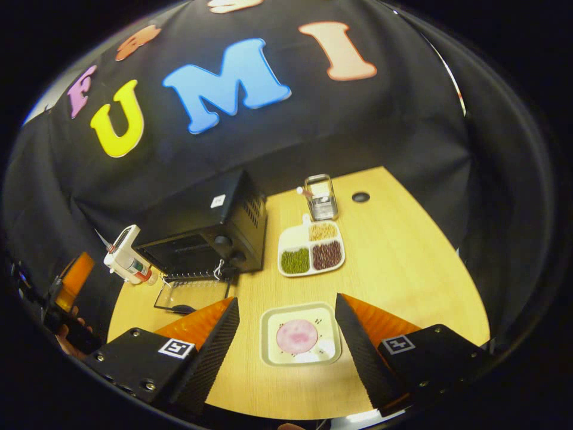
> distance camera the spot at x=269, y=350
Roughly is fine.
0.27 meters
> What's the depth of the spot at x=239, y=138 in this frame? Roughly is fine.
0.51 meters
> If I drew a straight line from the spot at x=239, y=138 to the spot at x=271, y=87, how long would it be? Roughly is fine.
0.20 meters
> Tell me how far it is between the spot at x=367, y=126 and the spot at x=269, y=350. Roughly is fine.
0.68 meters
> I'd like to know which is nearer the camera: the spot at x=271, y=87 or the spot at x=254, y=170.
the spot at x=271, y=87
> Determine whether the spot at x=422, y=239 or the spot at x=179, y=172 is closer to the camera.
the spot at x=422, y=239
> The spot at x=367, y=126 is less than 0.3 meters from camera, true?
no
